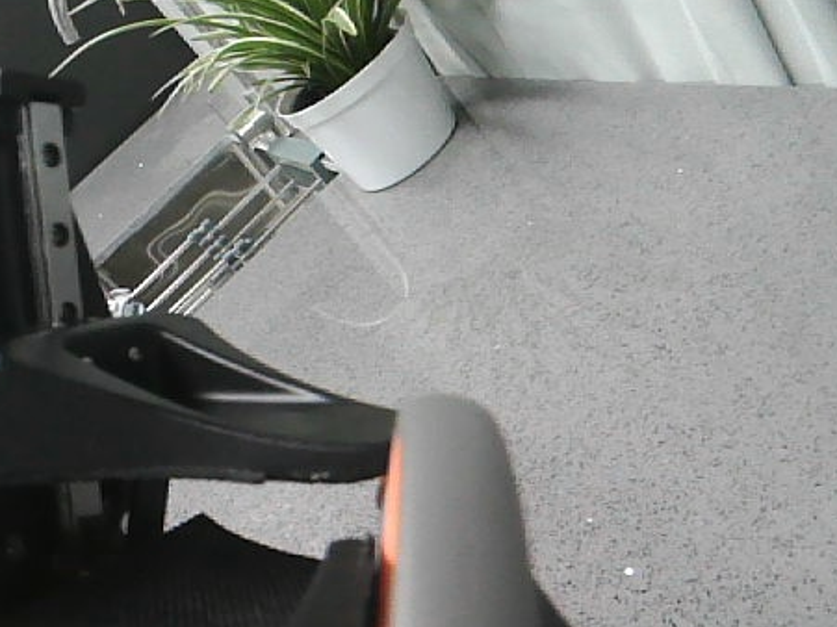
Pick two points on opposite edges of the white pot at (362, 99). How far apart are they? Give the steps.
True span ~ 15.3 cm
Edges: (330, 158), (438, 76)
Apparent span = sqrt((438 - 330)**2 + (158 - 76)**2) = 136 px
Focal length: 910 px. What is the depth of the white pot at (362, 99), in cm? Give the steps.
Distance from the camera = focal length * true span / apparent span = 910 * 15.3 / 136 = 102.4 cm
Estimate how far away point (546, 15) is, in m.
0.902
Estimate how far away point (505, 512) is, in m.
0.097
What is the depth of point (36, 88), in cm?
17.5
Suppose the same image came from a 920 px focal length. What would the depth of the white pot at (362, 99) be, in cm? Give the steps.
Distance from the camera = focal length * true span / apparent span = 920 * 15.3 / 136 = 103.5 cm
